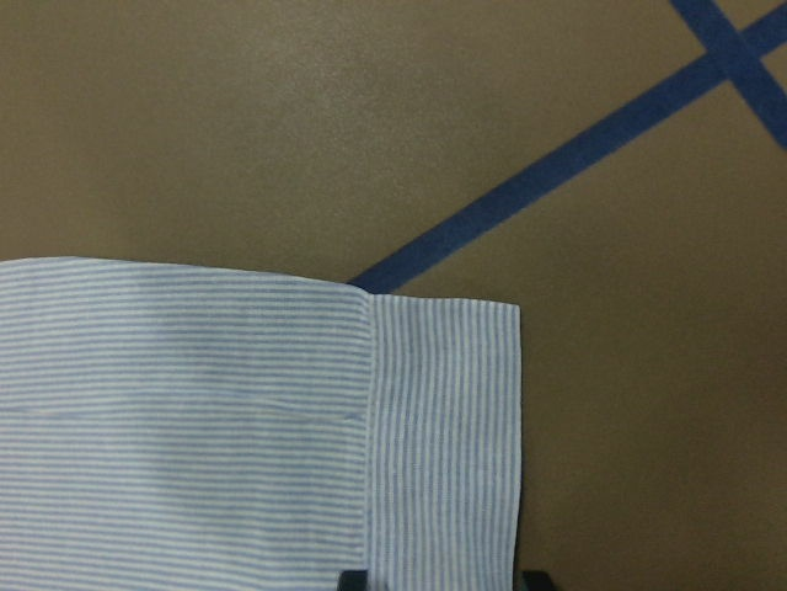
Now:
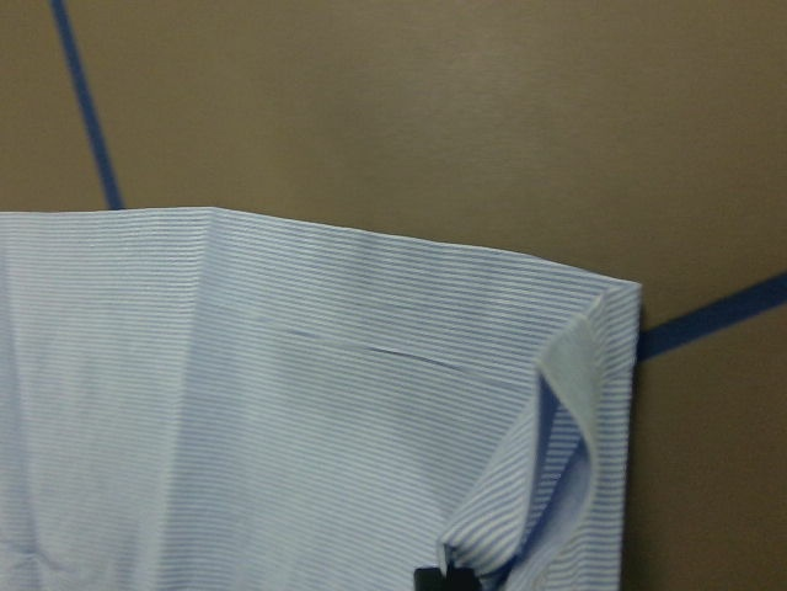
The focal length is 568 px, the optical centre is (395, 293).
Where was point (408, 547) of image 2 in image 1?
out of view
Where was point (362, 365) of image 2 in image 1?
out of view
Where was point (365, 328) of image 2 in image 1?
out of view
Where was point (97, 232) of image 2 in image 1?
out of view
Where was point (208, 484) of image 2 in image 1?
out of view
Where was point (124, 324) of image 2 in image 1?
out of view
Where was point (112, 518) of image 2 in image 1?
out of view
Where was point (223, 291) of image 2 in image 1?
out of view
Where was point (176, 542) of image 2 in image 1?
out of view
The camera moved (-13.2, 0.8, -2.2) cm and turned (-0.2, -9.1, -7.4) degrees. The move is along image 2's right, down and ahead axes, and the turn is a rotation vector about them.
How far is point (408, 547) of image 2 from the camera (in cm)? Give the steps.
Match in image 1: out of view, so can't triangulate
Depth by eye ≈ 23.3 cm
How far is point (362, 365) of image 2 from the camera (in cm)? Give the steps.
Match in image 1: out of view, so can't triangulate
Depth by eye ≈ 24.9 cm
